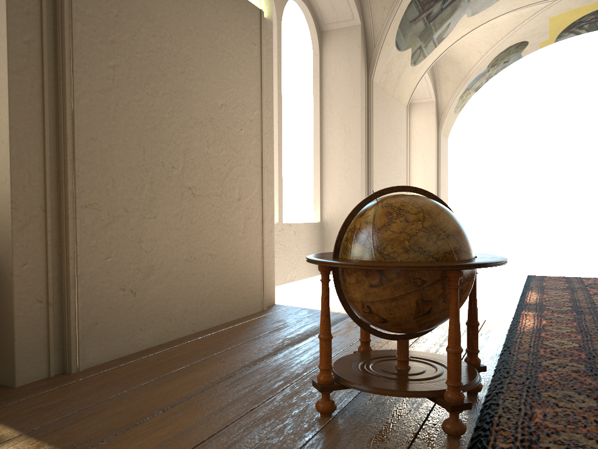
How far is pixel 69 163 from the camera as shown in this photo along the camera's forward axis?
4120 millimetres

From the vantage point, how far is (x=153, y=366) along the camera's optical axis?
435 cm

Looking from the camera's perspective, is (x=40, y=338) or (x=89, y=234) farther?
(x=89, y=234)

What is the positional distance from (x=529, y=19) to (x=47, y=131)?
1521cm

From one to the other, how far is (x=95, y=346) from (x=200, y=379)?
3.47 feet

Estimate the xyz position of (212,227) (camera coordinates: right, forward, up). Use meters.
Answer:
(-0.99, 5.88, 0.08)

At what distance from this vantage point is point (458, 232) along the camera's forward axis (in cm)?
310

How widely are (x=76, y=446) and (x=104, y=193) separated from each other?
2.27 metres

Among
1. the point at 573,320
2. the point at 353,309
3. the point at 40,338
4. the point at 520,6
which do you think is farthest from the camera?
the point at 520,6

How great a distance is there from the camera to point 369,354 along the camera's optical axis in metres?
3.77

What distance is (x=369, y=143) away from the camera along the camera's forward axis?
11.2 m

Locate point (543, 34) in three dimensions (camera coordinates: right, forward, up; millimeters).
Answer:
(7932, 16804, 6505)

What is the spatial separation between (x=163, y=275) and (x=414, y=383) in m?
2.93

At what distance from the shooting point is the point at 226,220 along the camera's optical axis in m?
6.14

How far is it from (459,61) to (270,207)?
40.2ft

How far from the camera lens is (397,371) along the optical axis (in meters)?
3.35

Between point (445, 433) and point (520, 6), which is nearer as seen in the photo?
point (445, 433)

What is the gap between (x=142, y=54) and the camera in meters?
4.85

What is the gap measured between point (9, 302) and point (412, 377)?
292 cm

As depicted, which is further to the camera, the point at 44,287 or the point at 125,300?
the point at 125,300

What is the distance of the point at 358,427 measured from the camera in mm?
3047

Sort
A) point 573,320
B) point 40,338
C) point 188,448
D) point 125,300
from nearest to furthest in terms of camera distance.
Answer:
point 188,448 → point 40,338 → point 125,300 → point 573,320

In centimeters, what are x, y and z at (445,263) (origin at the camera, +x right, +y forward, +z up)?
(80, 280, -16)
